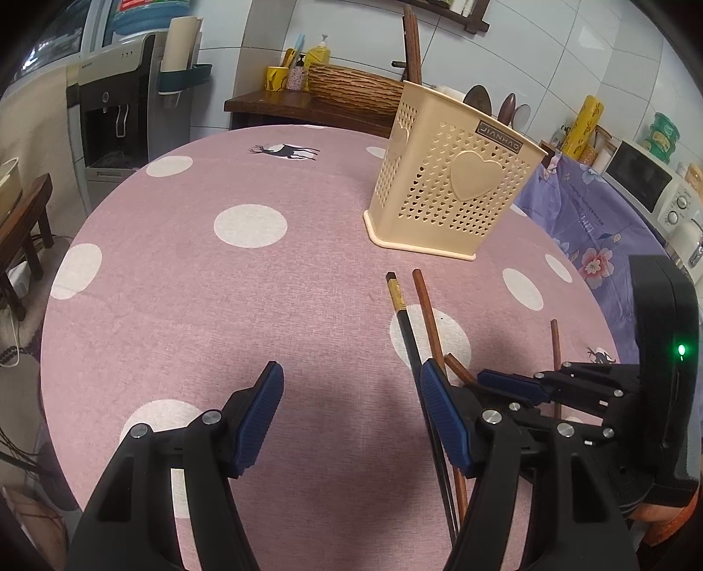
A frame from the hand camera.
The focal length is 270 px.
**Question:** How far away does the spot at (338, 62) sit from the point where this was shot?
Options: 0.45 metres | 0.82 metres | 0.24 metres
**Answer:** 0.82 metres

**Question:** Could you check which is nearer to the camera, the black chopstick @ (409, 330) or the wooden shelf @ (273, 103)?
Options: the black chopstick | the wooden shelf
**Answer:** the black chopstick

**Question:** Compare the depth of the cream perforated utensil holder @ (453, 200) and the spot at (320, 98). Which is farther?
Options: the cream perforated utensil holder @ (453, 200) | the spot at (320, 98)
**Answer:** the spot at (320, 98)

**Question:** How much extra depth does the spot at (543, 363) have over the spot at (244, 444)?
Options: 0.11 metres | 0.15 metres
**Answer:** 0.15 metres

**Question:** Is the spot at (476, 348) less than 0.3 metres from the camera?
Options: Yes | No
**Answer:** Yes

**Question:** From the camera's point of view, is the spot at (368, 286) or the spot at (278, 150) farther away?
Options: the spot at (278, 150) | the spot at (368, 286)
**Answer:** the spot at (278, 150)

